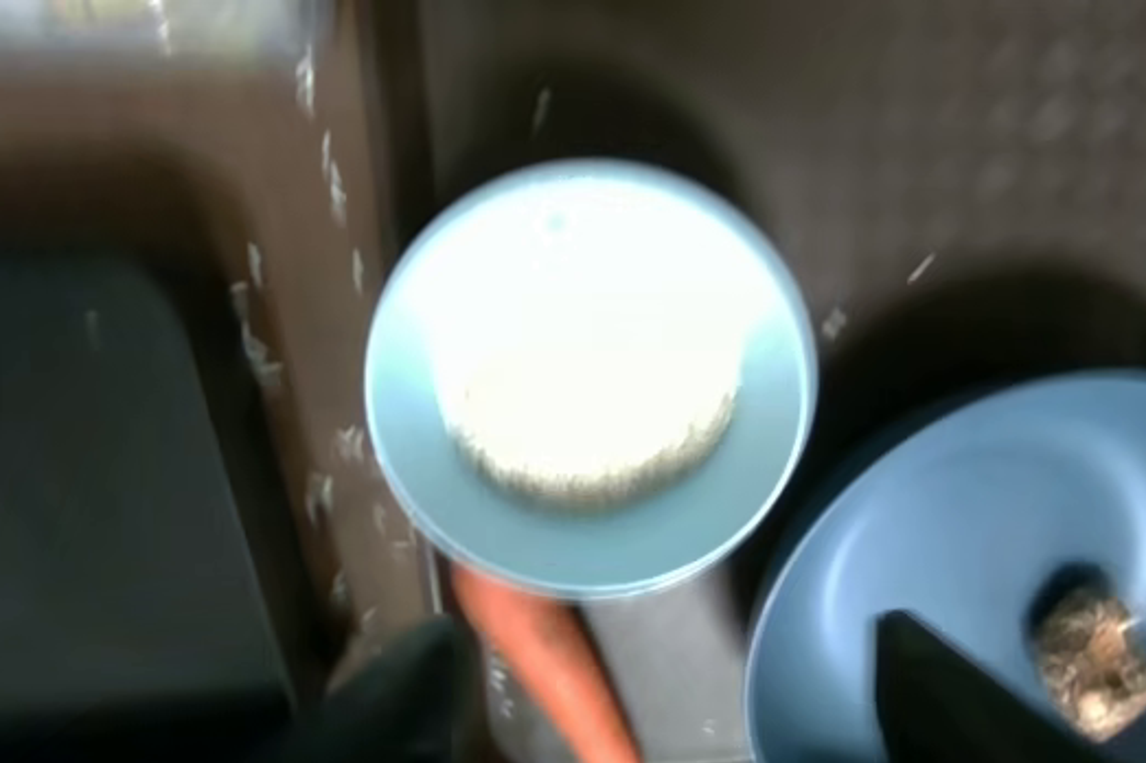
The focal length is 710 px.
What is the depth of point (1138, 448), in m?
0.246
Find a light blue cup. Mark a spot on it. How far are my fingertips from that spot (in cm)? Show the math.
Where the fingertips would meet: at (660, 647), depth: about 9.5 cm
Light blue cup: at (597, 209), depth: about 21.2 cm
Ahead = object depth - fingertip depth = 21.2 - 9.5 = 11.7 cm
Right of the fingertips: about -2.0 cm
Down from the fingertips: about -8.9 cm
Distance = sqrt(ahead^2 + right^2 + down^2) = sqrt(11.7^2 + (-2.0)^2 + (-8.9)^2) = 14.8 cm
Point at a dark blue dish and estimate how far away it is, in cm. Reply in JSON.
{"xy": [1116, 474], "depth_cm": 26.0}
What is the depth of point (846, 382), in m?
0.248
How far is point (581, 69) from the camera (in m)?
0.211
